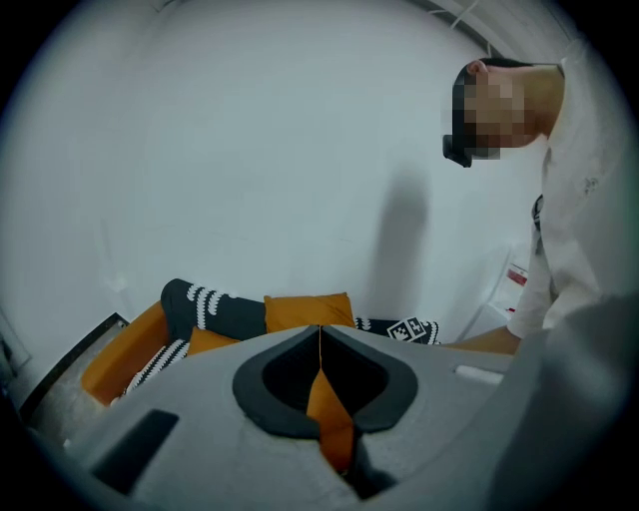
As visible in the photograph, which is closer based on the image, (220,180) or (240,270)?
(220,180)

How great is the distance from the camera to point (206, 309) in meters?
0.594

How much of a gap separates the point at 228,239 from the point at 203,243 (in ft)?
0.449

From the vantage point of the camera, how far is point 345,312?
1.930 ft

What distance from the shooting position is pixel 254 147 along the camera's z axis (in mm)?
467

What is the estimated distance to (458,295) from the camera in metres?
0.718

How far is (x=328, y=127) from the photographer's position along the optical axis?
45.7cm

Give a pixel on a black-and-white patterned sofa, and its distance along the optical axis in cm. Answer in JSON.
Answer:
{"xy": [216, 309], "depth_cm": 60.1}

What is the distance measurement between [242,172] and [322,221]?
0.365 m

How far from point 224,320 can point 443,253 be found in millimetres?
1109

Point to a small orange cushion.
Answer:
(328, 409)

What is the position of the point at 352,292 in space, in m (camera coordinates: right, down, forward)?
(0.148, 0.181, 0.669)

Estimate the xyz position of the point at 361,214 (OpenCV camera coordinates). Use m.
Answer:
(0.160, -0.152, 0.561)

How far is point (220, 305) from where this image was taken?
1.989 feet

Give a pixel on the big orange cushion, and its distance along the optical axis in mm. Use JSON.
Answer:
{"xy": [308, 311], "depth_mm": 554}

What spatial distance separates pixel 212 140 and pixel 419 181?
86.0 centimetres

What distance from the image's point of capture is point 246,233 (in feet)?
1.865

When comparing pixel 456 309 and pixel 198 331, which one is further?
pixel 456 309

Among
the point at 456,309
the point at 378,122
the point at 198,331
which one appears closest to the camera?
the point at 378,122

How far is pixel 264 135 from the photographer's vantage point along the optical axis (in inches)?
17.90
